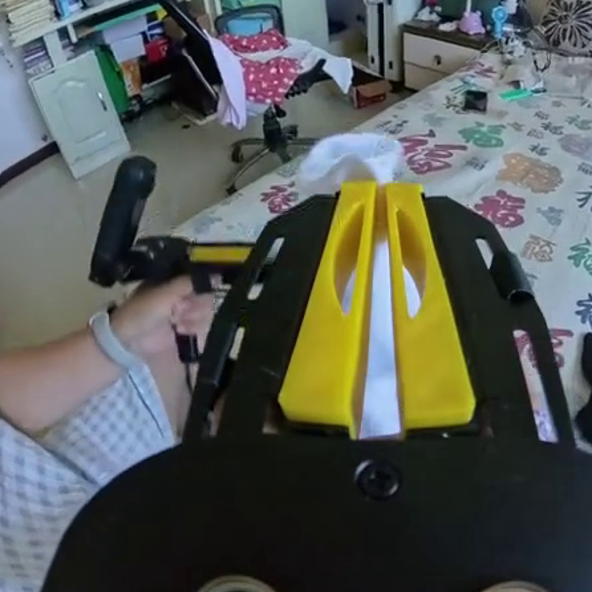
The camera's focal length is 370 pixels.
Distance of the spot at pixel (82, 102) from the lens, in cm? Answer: roughly 201 centimeters
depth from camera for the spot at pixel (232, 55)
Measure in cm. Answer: roughly 124 centimeters
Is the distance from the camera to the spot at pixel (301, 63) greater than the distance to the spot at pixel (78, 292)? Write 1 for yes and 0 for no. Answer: 0
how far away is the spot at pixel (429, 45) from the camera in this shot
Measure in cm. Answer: roughly 176 centimeters
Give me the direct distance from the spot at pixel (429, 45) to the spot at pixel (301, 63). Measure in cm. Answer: roughly 102 centimeters
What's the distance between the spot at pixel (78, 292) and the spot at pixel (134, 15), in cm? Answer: roughly 167 centimeters
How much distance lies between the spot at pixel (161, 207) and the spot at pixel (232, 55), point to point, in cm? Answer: roughly 96 centimeters
